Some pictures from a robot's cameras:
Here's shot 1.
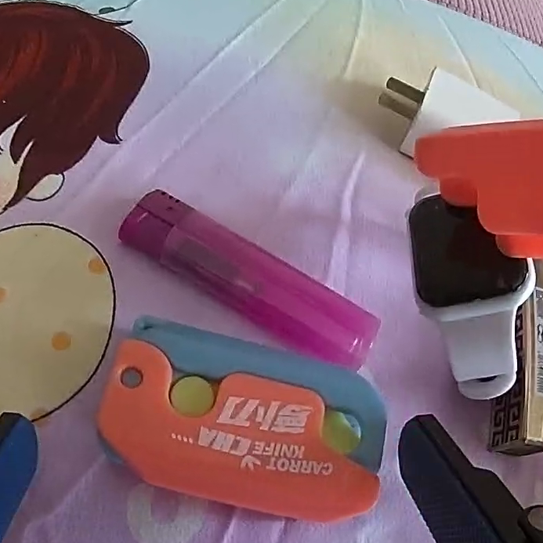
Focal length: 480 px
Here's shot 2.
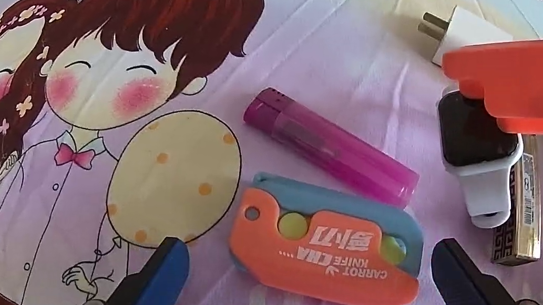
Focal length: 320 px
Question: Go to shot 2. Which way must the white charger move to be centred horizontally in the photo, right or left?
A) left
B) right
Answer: A) left

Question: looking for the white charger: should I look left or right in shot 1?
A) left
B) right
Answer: B) right

